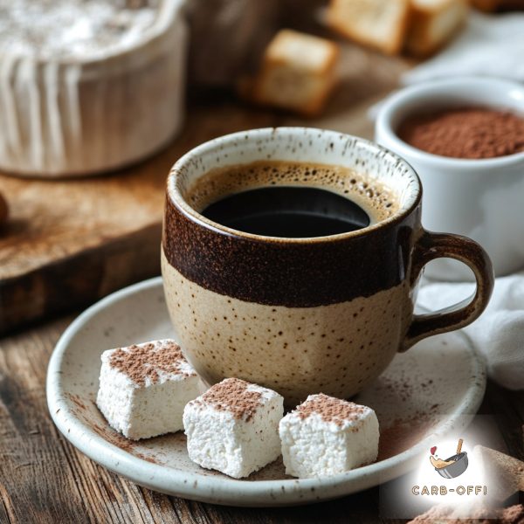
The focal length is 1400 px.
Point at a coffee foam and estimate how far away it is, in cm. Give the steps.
Pixel: (293, 176)
Endpoints: (183, 190), (393, 192)
Size in pixels = √((393 − 183)² + (192 − 190)²) = 210 px
True size ≈ 7.5 cm
Distance from the camera = focal length × true size / size in pixels = 1400 × 7.5 / 210 = 50.0 cm
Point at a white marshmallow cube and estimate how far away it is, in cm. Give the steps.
Pixel: (146, 389)
Endpoints: (105, 417), (187, 361)
Size in pixels = √((187 − 105)² + (417 − 361)²) = 99 px
True size ≈ 3.3 cm
Distance from the camera = focal length × true size / size in pixels = 1400 × 3.3 / 99 = 46.7 cm
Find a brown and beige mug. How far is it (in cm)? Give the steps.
Pixel: (306, 277)
Endpoints: (164, 243), (489, 295)
Size in pixels = √((489 − 164)² + (295 − 243)²) = 329 px
True size ≈ 10.9 cm
Distance from the camera = focal length × true size / size in pixels = 1400 × 10.9 / 329 = 46.4 cm
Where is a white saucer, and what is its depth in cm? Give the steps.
Pixel: (166, 463)
Endpoints: (47, 396), (466, 421)
Size in pixels = √((466 − 47)² + (421 − 396)²) = 420 px
True size ≈ 14.3 cm
Distance from the camera = focal length × true size / size in pixels = 1400 × 14.3 / 420 = 47.7 cm
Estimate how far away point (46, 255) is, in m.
0.591
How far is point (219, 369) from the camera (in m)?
0.475
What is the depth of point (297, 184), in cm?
50.2
